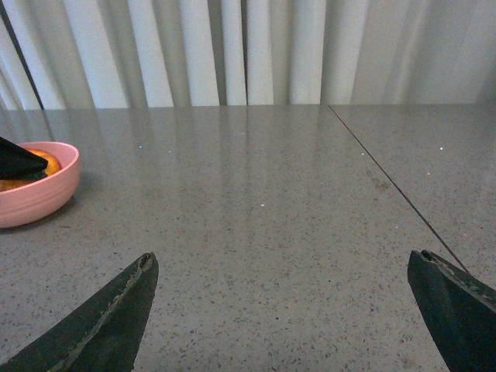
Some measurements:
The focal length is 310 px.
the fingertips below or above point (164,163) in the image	below
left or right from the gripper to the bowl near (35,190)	left
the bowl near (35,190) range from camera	0.286 m
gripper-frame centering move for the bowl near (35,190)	0.208 m to the left; 0.074 m down
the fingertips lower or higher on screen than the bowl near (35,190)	lower
